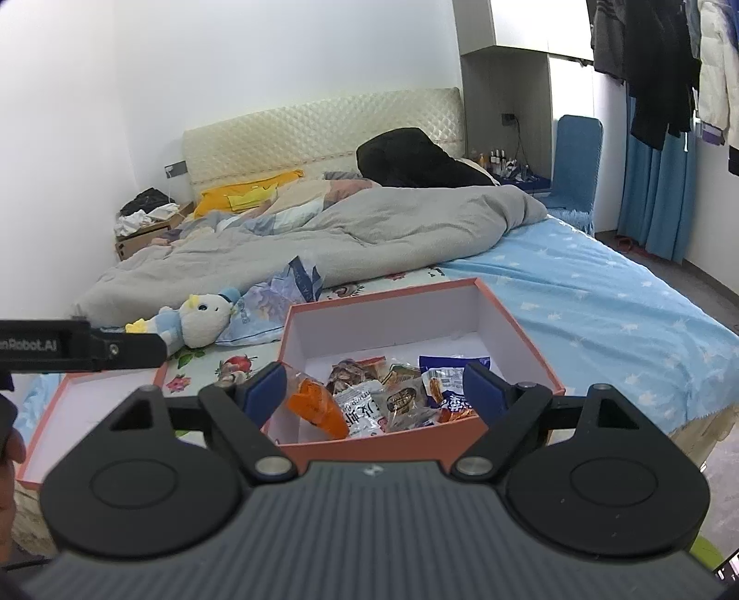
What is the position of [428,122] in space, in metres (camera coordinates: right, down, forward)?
(0.336, -1.032, 1.975)

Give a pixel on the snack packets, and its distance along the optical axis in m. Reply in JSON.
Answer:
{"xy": [370, 406], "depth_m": 0.454}

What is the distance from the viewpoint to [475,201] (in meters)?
0.957

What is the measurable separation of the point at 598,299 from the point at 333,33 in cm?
208.4

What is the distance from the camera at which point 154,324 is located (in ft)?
2.032

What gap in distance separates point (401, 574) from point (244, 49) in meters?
2.404

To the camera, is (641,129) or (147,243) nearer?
(641,129)

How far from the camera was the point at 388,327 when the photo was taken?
0.603 meters

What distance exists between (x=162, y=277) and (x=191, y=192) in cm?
147.6

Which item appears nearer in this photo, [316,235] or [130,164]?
[316,235]

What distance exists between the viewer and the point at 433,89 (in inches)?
74.71

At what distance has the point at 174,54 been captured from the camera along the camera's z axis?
1.594 metres

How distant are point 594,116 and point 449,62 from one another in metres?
1.006

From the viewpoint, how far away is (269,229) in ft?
3.923

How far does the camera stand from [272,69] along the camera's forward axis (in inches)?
69.75

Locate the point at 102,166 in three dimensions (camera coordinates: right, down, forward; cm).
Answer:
(-165.5, -72.3, 149.6)

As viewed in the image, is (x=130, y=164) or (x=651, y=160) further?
(x=130, y=164)

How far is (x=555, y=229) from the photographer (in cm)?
102.9
